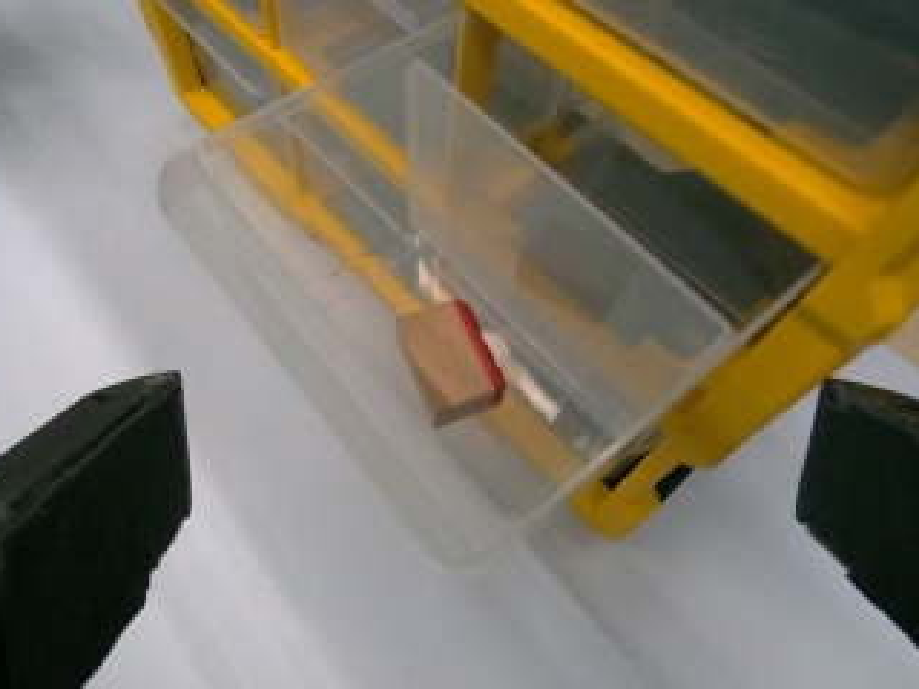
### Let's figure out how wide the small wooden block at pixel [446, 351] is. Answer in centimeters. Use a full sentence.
Side to side, the width of the small wooden block at pixel [446, 351] is about 2.5 cm.

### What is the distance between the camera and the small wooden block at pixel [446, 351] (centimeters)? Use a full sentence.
In this image, the depth of the small wooden block at pixel [446, 351] is roughly 19.7 cm.

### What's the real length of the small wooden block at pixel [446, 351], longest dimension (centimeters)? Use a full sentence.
The overall length of the small wooden block at pixel [446, 351] works out to 3.6 cm.

